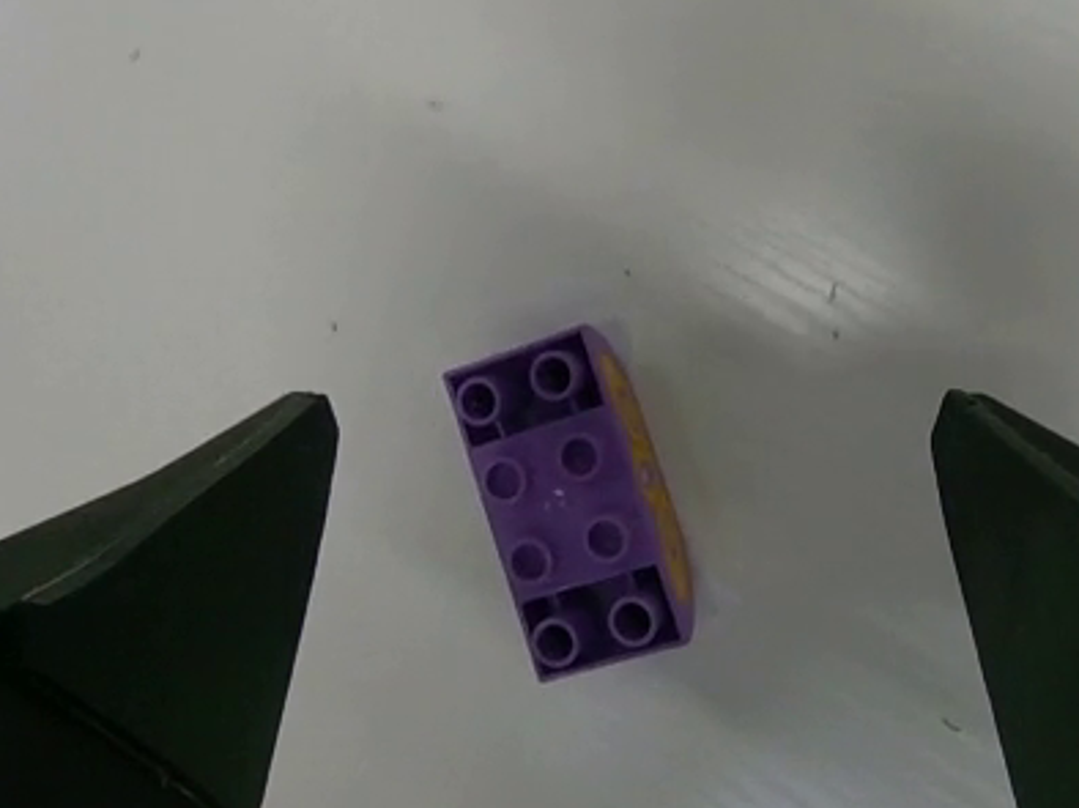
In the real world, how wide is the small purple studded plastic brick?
Width-wise, the small purple studded plastic brick comes in at 35 mm.
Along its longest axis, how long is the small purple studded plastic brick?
Based on the photo, the length of the small purple studded plastic brick is estimated at 63 mm.
